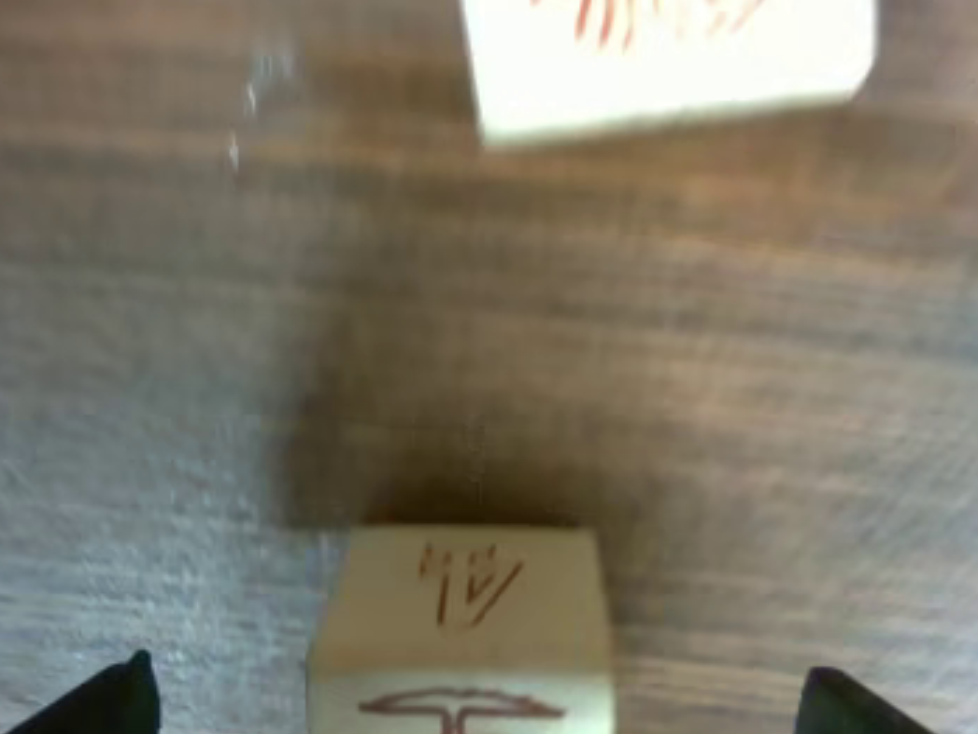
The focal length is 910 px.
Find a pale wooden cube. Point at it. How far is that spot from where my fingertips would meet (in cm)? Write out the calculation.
Where the fingertips would meet: at (474, 712), depth: about 9.5 cm
Pale wooden cube: at (463, 679), depth: about 8.6 cm
Ahead = object depth - fingertip depth = 8.6 - 9.5 = -0.9 cm
Right of the fingertips: about -0.1 cm
Down from the fingertips: about -0.6 cm
Straight-line distance = sqrt(ahead^2 + right^2 + down^2) = sqrt((-0.9)^2 + (-0.1)^2 + (-0.6)^2) = 1.1 cm
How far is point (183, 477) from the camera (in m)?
0.116
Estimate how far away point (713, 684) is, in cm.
12.1
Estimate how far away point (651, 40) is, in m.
0.069
